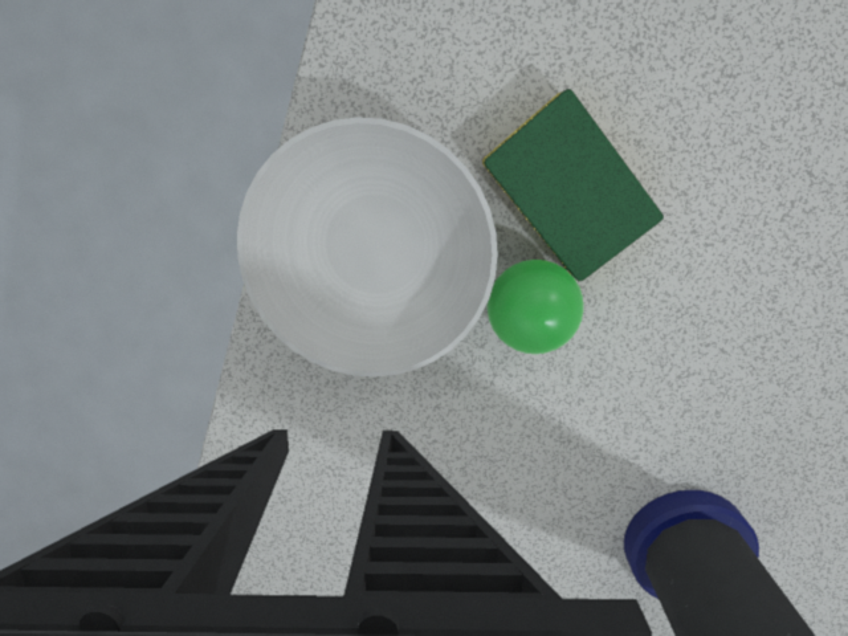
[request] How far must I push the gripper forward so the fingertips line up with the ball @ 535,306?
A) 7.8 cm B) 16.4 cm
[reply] B
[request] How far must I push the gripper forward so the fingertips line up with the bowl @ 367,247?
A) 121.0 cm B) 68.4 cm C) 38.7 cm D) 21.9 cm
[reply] D
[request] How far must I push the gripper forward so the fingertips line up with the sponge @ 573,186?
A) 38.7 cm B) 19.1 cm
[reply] B
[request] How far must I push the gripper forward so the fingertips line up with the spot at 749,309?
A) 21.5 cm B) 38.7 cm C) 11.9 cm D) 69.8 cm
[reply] A
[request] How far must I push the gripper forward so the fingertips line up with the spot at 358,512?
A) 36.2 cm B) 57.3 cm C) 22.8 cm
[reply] C
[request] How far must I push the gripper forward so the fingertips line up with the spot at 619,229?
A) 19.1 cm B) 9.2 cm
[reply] A
